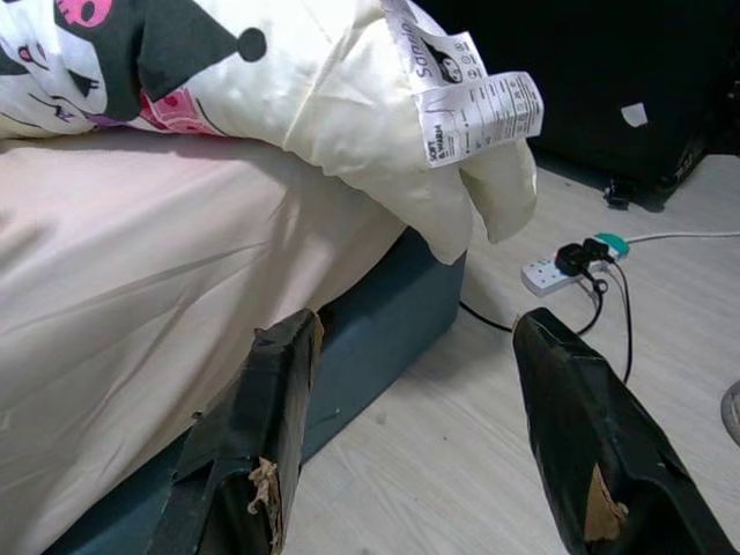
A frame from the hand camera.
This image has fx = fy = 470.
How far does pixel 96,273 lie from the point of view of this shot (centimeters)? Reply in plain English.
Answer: Pixel 96,273 lies at roughly 30.2 cm from the camera.
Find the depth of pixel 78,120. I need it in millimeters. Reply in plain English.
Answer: The camera is separated from pixel 78,120 by 346 mm.
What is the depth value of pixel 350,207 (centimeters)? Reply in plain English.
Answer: Pixel 350,207 has a depth from the camera of 41.4 cm.
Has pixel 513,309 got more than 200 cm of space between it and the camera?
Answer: No
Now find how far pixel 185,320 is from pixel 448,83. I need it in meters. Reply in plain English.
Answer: A straight line from pixel 448,83 to pixel 185,320 would be 0.251 m long.
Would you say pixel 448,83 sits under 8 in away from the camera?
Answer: No
